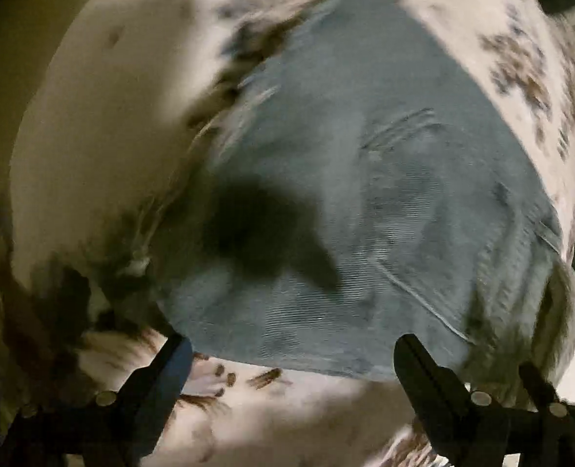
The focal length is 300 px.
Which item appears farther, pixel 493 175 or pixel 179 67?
pixel 493 175

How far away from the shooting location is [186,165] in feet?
0.476

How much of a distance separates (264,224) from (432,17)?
22.5 centimetres

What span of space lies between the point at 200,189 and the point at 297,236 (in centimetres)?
5.6

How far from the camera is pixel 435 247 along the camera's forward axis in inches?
7.95

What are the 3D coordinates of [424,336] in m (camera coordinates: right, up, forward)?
(0.103, -0.076, 0.198)

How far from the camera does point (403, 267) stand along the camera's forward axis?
0.189 meters

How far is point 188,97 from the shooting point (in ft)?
0.452

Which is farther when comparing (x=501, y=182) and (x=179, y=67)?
(x=501, y=182)

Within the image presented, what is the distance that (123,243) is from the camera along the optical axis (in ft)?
0.452

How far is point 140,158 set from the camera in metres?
0.135

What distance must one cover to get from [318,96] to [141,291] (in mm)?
144

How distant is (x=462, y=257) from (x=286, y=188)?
16.0 cm

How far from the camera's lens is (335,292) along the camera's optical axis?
0.168 metres

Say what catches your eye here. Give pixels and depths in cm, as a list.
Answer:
- floral blanket (118,129): 12.8 cm

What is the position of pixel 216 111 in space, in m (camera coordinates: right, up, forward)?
(-0.037, 0.065, 0.146)

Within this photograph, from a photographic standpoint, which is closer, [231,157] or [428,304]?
[231,157]

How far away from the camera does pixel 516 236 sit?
0.244 m
